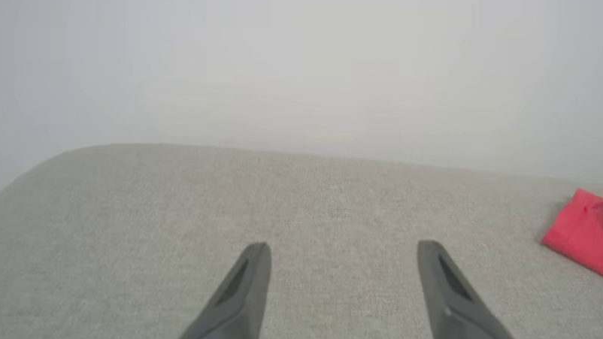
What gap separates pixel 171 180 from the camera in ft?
1.28

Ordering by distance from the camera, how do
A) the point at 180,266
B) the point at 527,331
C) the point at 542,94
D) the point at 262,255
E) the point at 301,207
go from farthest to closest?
the point at 542,94
the point at 301,207
the point at 180,266
the point at 527,331
the point at 262,255

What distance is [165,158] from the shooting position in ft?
1.44

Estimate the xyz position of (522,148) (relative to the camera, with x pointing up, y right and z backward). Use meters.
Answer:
(0.042, 0.409, -0.646)

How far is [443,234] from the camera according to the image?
313 mm

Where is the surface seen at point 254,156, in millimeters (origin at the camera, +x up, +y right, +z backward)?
(14, -54, -451)

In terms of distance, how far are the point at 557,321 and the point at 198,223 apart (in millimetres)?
291

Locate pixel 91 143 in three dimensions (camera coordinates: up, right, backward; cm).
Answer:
(4.0, -35.1, -67.7)

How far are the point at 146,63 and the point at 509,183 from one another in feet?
1.80

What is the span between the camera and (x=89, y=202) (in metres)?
0.36

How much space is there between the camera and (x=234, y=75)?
0.61 meters

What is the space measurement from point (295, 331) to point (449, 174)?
0.937ft

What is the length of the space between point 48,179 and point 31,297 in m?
0.18

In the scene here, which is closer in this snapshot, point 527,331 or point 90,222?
point 527,331

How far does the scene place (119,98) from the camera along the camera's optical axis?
640 millimetres

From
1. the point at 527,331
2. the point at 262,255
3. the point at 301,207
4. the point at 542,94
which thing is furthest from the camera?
the point at 542,94

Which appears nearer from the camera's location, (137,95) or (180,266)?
(180,266)

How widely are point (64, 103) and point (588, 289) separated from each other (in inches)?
29.36

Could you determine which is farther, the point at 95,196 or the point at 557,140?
the point at 557,140

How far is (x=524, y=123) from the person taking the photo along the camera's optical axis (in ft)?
2.05

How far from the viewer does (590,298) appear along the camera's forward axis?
251 millimetres

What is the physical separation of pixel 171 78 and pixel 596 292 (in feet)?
2.02

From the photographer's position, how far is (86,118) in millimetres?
659
